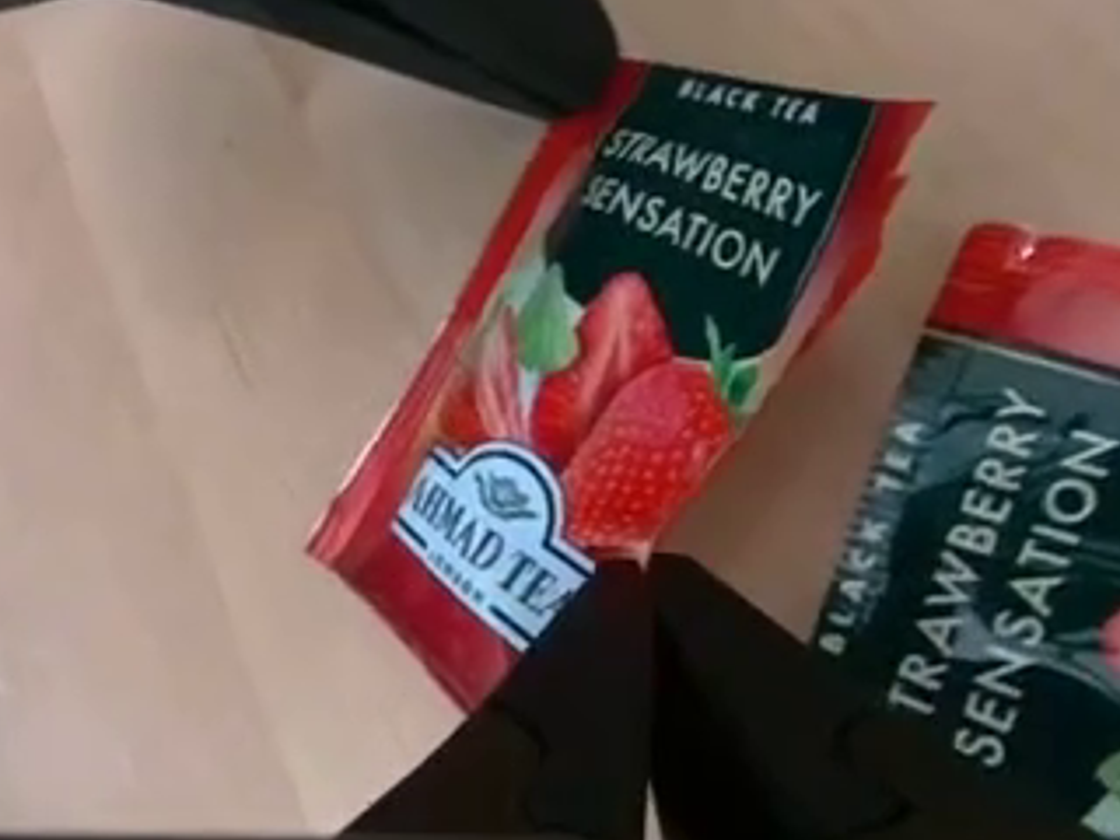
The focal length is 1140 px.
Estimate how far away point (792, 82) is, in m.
0.130
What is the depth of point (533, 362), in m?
0.136
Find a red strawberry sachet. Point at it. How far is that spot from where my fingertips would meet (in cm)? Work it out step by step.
Where the fingertips would meet: pixel (654, 607), depth ≈ 11.0 cm
Red strawberry sachet: pixel (684, 243), depth ≈ 12.7 cm
Forward = object depth − fingertip depth = 12.7 − 11.0 = 1.7 cm
Right of the fingertips ≈ 0.5 cm
Down from the fingertips ≈ -3.8 cm
Total distance = √(forward² + right² + down²) = √(1.7² + 0.5² + (-3.8)²) = 4.2 cm
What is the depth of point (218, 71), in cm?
19.5
